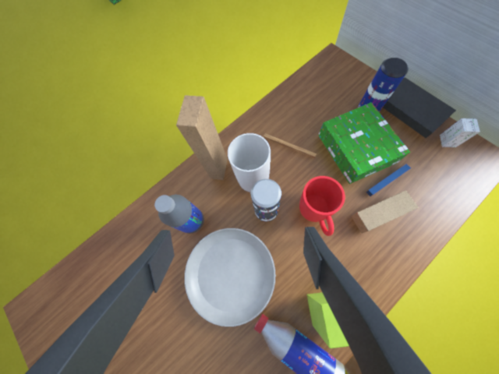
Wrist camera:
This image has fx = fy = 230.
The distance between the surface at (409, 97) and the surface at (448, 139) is 13 cm.
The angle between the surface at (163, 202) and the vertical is 90 deg.
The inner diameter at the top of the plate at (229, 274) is 18 cm.
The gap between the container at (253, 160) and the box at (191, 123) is 3 cm.
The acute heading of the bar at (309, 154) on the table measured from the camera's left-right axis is 28 deg.
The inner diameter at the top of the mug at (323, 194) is 7 cm.
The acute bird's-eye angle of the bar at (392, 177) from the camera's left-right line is 33 deg.
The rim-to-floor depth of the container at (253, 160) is 13 cm.
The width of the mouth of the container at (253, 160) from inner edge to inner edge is 8 cm.
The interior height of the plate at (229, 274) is 2 cm.
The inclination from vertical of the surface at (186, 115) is 90 deg.
